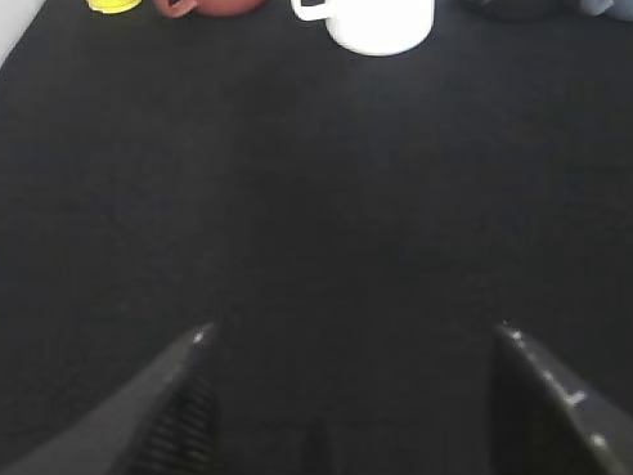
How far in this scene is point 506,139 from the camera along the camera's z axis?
0.405 meters

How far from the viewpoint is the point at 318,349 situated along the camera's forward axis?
307 mm

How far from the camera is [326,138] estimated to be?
1.355 feet

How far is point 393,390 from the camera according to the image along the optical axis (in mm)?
291

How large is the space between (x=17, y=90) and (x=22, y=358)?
0.768ft

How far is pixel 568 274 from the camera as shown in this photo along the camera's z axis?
0.330 metres

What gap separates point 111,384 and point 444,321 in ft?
0.527

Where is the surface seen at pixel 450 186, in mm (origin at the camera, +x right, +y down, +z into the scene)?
(81, -31, 378)

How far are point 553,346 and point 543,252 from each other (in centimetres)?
5.9

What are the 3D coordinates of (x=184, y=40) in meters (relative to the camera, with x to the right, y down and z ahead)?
(-0.105, -0.156, 0.500)

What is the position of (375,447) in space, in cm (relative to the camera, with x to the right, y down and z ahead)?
(2.5, 8.9, 27.5)

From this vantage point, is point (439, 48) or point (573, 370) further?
point (439, 48)

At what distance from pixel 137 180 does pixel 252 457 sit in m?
0.193

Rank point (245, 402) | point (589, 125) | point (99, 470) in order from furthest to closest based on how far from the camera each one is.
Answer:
point (589, 125)
point (245, 402)
point (99, 470)

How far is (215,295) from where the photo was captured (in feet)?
1.089

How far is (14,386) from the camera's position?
11.92 inches

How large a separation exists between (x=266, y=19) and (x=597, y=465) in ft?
1.624

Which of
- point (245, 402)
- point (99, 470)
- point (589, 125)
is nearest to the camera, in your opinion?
point (99, 470)

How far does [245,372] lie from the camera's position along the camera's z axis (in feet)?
0.988

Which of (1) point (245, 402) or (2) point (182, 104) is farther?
(2) point (182, 104)

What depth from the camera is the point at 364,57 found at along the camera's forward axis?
18.69 inches

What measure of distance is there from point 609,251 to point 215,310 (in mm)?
211
